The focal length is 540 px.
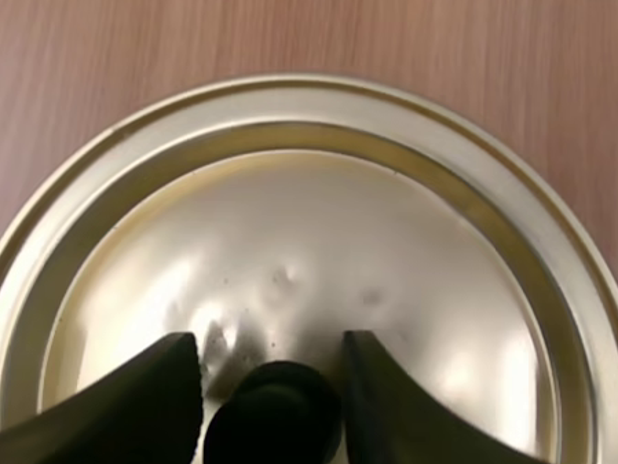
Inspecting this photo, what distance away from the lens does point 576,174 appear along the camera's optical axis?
7.61 inches

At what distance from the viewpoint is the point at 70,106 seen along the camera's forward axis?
22.8cm

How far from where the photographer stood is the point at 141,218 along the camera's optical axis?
0.488 ft

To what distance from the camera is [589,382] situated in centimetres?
12.4

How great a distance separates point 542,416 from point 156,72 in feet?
0.622

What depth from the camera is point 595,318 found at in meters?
0.125

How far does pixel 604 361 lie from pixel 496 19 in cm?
13.8

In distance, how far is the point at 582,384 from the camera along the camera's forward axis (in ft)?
0.410

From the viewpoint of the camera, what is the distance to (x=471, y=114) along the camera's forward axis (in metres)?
0.201

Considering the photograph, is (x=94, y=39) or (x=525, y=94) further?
(x=94, y=39)

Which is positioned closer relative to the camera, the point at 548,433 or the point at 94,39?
the point at 548,433

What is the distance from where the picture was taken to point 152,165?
0.143 metres

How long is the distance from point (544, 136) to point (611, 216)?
0.038 m

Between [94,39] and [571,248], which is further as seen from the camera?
[94,39]

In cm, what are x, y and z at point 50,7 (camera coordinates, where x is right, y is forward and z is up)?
(-11.3, 23.4, 9.8)

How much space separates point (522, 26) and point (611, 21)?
0.033 m

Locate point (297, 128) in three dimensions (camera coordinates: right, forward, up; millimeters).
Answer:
(-3, 140, 27)
